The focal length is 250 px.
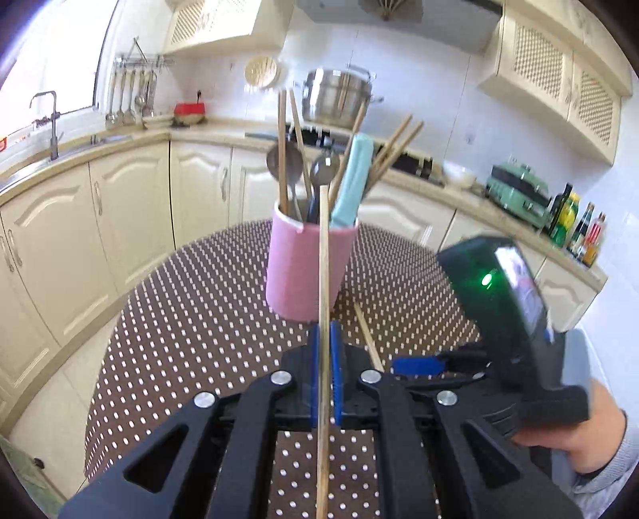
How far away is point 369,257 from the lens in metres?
0.405

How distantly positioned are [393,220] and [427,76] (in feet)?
2.805

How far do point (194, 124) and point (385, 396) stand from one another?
1757mm

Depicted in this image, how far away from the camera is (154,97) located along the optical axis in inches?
41.13

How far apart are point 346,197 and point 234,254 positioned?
0.617ft

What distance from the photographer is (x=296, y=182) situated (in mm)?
236

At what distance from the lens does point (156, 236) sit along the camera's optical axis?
1.050 m

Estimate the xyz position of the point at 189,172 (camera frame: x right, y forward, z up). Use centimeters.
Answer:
(-59.6, 93.5, 42.7)

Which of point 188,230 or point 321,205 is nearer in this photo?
point 321,205

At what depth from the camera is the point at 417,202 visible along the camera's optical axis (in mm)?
699

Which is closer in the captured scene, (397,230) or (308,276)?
(308,276)

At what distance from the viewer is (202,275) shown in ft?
0.943

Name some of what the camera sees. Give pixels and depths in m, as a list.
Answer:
- pink cylindrical utensil holder (306, 268): 0.218 m
- thin wooden chopstick (324, 280): 0.135 m

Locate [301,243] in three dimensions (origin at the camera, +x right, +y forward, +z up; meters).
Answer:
(-0.017, 0.206, 0.020)

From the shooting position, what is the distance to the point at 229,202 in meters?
0.944

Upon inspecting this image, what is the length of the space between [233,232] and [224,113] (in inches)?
56.56

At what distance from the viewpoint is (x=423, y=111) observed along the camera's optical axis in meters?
0.969

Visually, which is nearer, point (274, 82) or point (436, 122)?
point (436, 122)
